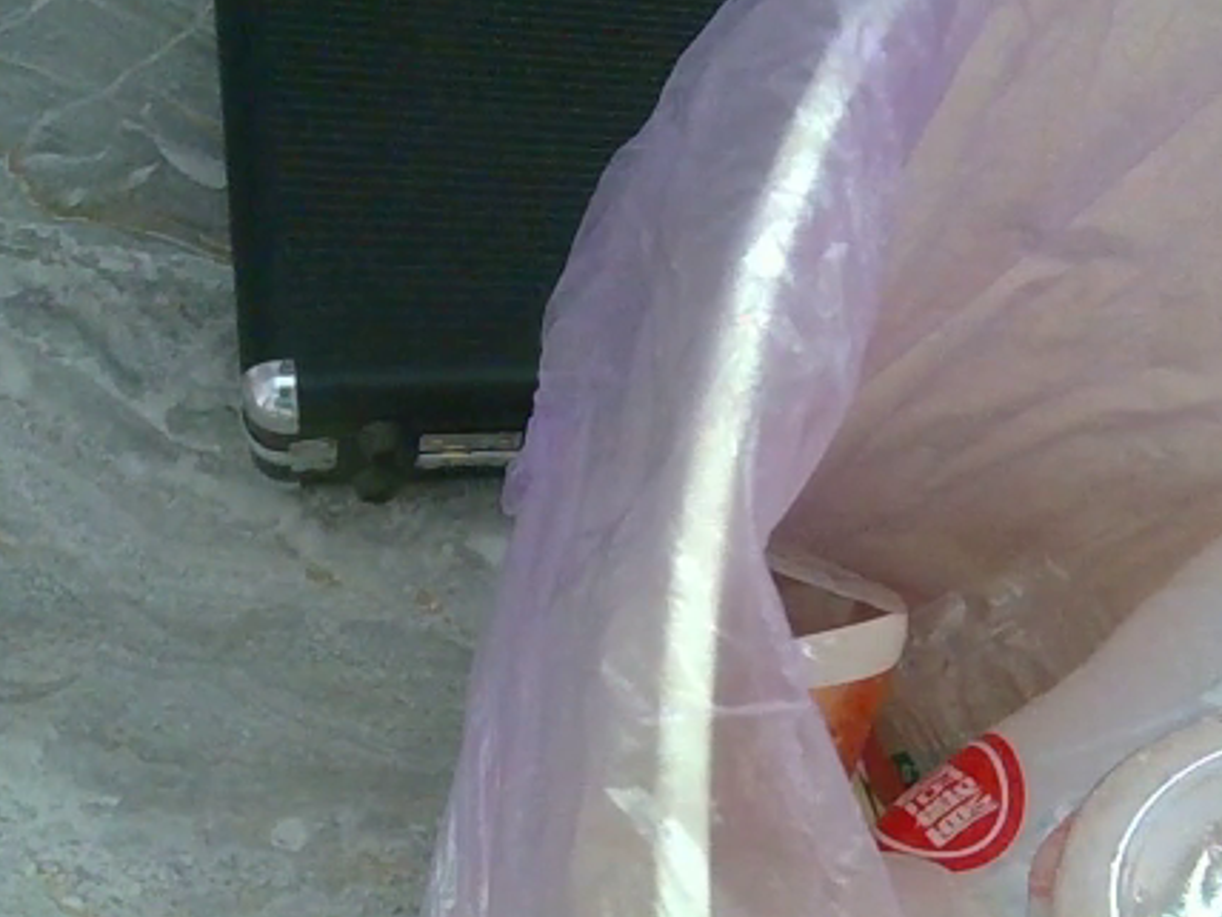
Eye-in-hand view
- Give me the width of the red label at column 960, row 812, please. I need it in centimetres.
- about 2.7 centimetres
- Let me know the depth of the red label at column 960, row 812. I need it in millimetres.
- about 226 millimetres
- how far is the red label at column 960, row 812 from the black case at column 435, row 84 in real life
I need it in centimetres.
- about 27.3 centimetres
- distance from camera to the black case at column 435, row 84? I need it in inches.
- about 13.8 inches
